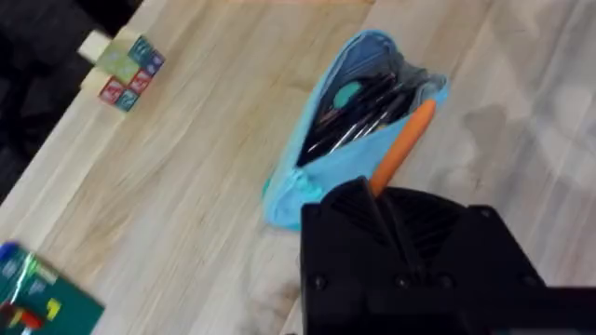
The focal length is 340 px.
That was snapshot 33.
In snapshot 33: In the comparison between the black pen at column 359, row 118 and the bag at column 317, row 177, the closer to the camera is the bag.
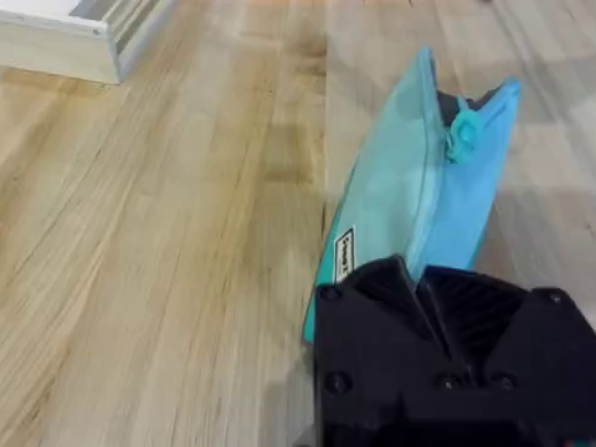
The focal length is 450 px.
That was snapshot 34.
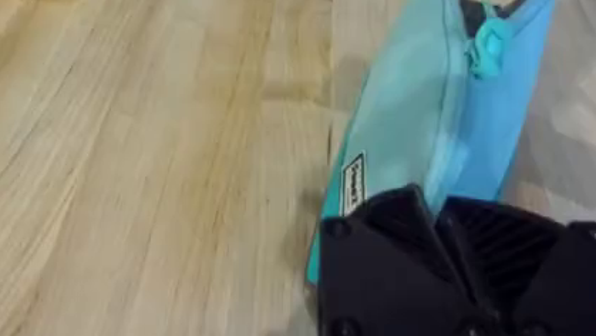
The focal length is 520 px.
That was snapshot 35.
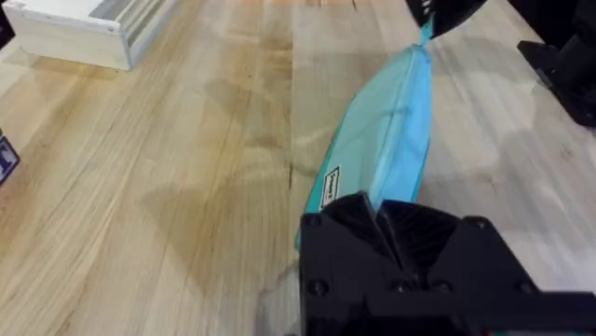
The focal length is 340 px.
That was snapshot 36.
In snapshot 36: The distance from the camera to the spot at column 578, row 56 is 48.5 centimetres.
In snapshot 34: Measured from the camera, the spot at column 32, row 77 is 39.4 centimetres away.
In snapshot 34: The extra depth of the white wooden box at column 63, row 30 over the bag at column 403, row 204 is 14.2 centimetres.
